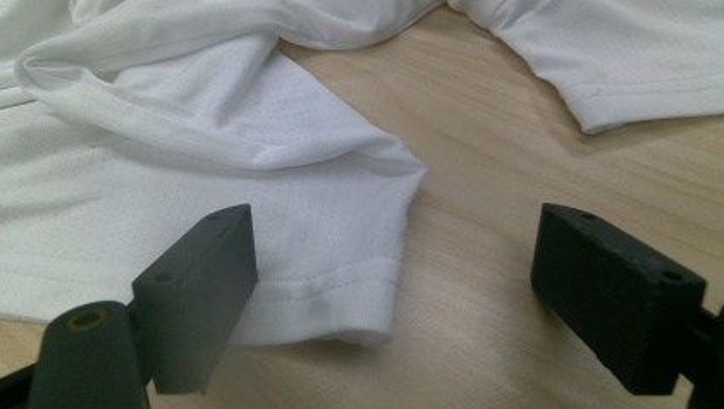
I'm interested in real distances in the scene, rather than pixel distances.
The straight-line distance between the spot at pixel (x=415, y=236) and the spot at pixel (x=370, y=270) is 1 inch.
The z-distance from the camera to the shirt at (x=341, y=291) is 3 inches.
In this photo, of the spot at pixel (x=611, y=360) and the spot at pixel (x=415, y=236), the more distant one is the spot at pixel (x=415, y=236).
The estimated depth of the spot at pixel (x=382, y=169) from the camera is 5 inches.
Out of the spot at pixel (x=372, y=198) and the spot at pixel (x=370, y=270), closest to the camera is the spot at pixel (x=370, y=270).
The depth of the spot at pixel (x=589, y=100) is 5 inches.
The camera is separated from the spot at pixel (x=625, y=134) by 5 inches.
